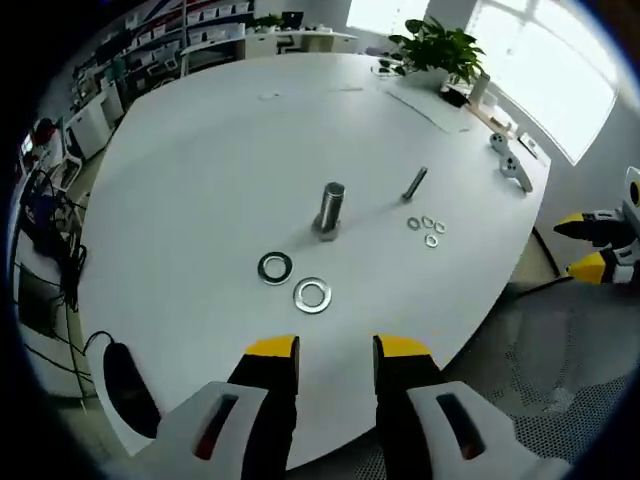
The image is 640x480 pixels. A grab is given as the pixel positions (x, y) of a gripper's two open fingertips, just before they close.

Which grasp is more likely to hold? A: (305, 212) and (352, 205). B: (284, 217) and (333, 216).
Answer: A

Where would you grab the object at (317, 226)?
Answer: [[306, 209], [352, 210]]

